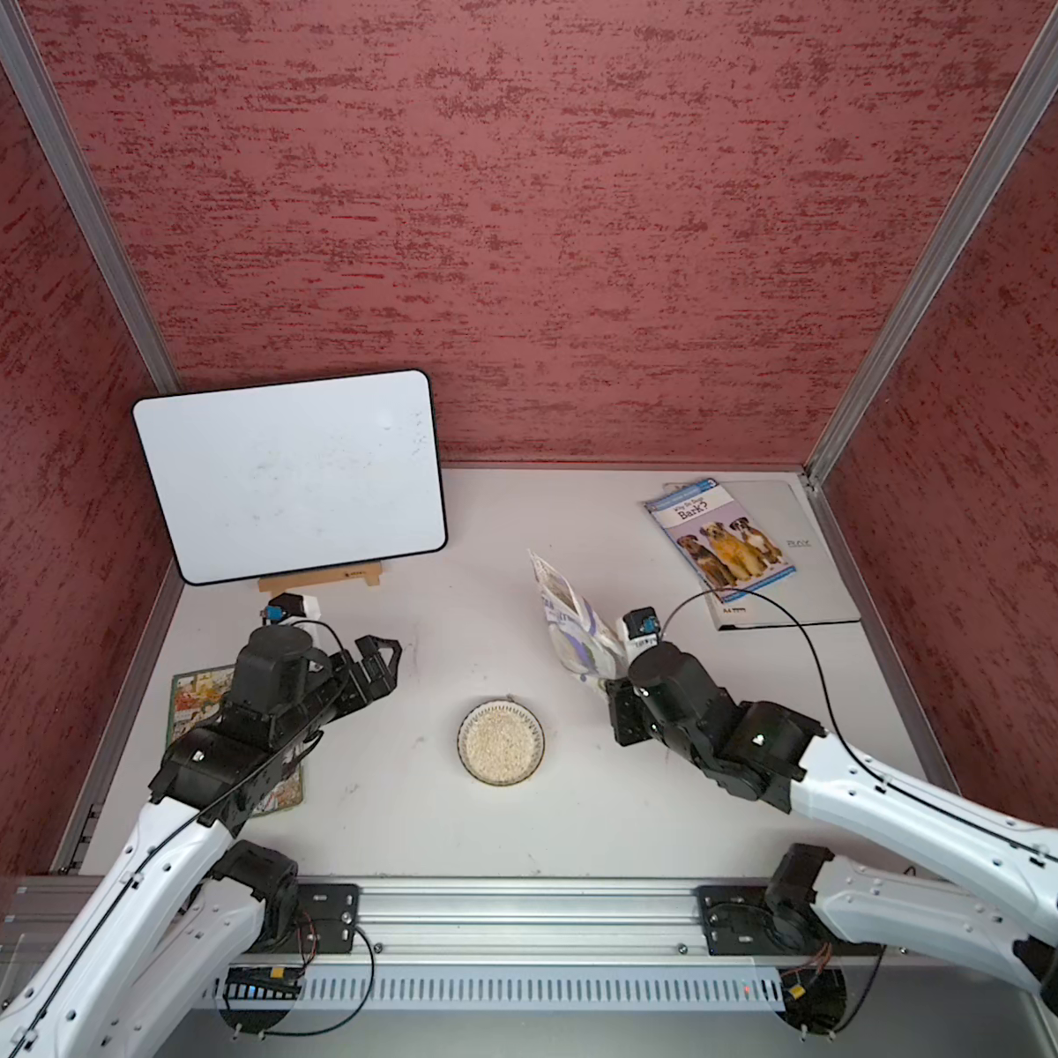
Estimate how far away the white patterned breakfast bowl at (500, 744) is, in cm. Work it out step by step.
True span ≈ 11.7 cm
Edges: (463, 766), (538, 721)
Apparent span = √((538 − 463)² + (766 − 721)²) = 87 px
Focal length ≈ 640 px
Depth = focal length × true span ÷ apparent span = 640 × 11.7 ÷ 87 = 86.1 cm
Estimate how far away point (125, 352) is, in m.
0.998
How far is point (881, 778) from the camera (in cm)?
50.7
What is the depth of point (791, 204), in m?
0.886
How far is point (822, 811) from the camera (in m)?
0.529
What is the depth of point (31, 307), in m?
0.791
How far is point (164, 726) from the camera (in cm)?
90.3
